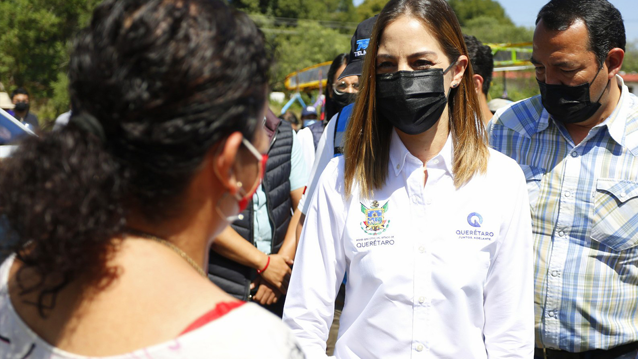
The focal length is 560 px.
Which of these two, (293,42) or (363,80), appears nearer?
(363,80)

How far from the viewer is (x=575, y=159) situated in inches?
102

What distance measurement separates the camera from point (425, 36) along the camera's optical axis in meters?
2.15

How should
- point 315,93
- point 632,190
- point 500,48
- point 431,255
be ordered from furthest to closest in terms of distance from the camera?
point 315,93
point 500,48
point 632,190
point 431,255

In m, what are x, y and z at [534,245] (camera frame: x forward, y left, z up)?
(2.58, -1.00, -0.31)

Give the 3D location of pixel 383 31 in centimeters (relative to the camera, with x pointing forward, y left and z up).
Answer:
(219, -25, 58)

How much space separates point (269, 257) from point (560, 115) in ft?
5.67

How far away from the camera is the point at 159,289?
1049 mm

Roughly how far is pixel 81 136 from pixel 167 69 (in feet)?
0.69

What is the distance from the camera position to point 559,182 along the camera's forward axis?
258 cm

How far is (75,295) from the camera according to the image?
1.07 m

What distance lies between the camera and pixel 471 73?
7.56 ft

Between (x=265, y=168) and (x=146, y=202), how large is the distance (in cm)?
220

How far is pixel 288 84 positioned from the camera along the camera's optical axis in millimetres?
26000

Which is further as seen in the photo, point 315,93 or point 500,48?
point 315,93

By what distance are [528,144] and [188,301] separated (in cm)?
215

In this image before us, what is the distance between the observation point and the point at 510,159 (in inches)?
84.6

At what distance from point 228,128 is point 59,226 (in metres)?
0.36

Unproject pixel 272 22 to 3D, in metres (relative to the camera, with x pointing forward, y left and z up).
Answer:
(48.09, 3.97, 13.55)

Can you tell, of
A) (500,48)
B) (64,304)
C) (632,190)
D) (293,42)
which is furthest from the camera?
(293,42)

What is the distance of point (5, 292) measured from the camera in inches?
45.4

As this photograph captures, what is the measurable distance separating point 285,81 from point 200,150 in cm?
2397

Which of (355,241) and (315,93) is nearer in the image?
(355,241)
